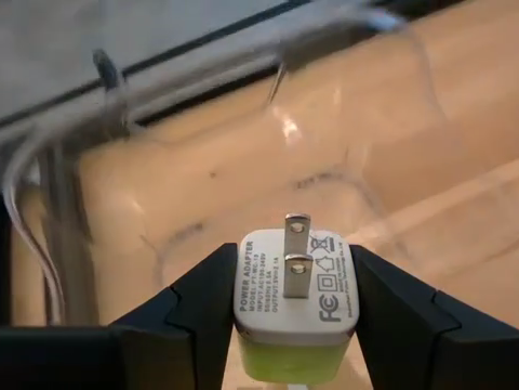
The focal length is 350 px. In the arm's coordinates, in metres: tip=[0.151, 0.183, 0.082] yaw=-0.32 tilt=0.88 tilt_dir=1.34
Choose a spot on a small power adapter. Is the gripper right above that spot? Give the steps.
Small power adapter: pixel (292, 295)
Spot straight below the gripper: (289, 259)
Offset right in the image ~ 0.001 m
Offset up in the image ~ -0.016 m
Image right, in the arm's axes = (cos(yaw), sin(yaw)) = (cos(-0.32), sin(-0.32)) = (0.949, -0.315)
Image up, in the arm's axes = (-sin(yaw), cos(yaw)) = (0.315, 0.949)
Move = offset right * image right + offset up * image up = 0.001 * (0.949, -0.315) + (-0.016) * (0.315, 0.949) = (-0.004, -0.015) m
New position = tip + move = (0.151, 0.183) + (-0.004, -0.015) = (0.147, 0.168) m
Length of the move = sqrt((-0.004)**2 + (-0.015)**2) = 0.016 m
Lined up (within 0.02 m)? 0.016 < 0.02, so yes
